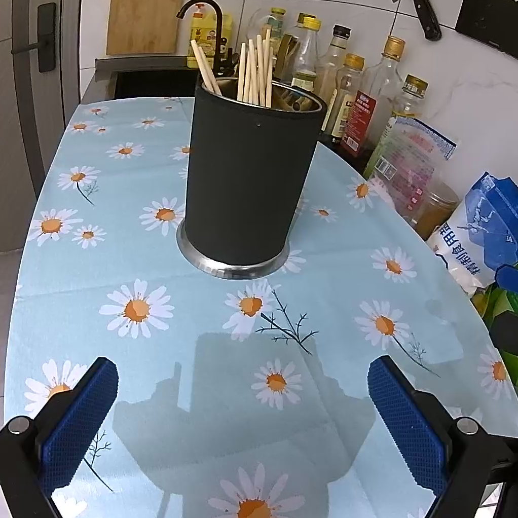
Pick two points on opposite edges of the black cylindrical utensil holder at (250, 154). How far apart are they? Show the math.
Real span ≈ 9.9 cm
Edges: (188, 172), (302, 186)
Span in the image = √((302 − 188)² + (186 − 172)²) = 115 px
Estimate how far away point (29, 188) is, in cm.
112.9
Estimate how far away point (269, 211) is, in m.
0.257
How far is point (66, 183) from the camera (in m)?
0.360
